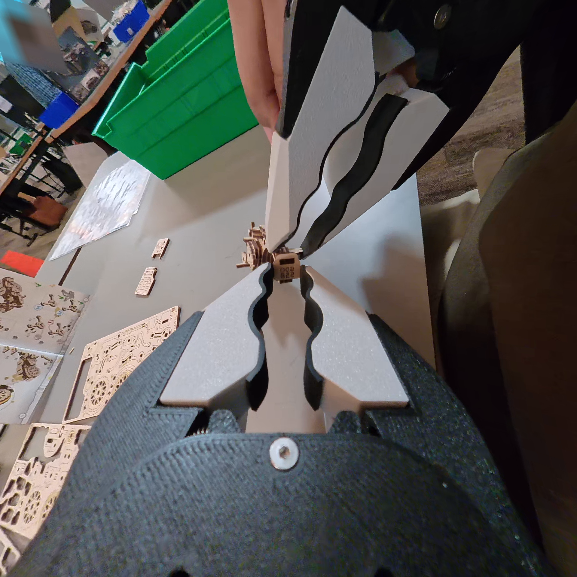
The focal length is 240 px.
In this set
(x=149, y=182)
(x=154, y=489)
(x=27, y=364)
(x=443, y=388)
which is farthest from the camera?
(x=149, y=182)

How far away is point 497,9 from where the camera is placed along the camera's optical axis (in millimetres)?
84

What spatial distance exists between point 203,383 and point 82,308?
39.8 centimetres

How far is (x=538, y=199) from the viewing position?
106 millimetres

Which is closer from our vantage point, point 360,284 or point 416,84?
point 416,84

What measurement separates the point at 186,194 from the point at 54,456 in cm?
34.4

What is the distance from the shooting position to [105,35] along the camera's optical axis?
2.158 metres

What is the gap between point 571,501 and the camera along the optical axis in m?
0.083

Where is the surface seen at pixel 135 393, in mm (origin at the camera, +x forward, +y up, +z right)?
(66, -28, -41)

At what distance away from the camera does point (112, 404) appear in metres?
0.063

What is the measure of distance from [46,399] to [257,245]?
36.4 cm

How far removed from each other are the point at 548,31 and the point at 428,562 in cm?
35.3

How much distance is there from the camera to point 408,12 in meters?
0.081

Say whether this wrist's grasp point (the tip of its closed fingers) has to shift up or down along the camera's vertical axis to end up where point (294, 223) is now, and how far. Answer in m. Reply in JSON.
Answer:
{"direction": "up", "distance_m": 0.019}

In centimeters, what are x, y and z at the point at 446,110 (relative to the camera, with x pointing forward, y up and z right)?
(10.9, 8.0, 7.1)

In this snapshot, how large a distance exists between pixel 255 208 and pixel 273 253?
0.464 feet

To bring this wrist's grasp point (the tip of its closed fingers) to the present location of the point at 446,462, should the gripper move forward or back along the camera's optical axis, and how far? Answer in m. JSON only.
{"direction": "back", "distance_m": 0.100}

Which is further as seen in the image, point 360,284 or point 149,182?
point 149,182

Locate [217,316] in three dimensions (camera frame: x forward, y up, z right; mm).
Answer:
(93, -11, -27)

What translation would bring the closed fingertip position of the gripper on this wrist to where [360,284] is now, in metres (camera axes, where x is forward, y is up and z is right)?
(0.021, -0.012, 0.052)

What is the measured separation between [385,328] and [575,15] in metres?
0.305

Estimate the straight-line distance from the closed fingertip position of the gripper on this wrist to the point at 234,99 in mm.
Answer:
283

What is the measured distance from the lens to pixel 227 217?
0.285 meters

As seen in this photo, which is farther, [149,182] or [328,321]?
[149,182]

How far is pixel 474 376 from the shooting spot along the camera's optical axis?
0.123m

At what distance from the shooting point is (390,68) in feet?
0.360

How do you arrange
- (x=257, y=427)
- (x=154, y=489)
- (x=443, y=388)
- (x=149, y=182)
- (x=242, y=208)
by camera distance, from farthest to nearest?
(x=149, y=182), (x=242, y=208), (x=257, y=427), (x=443, y=388), (x=154, y=489)
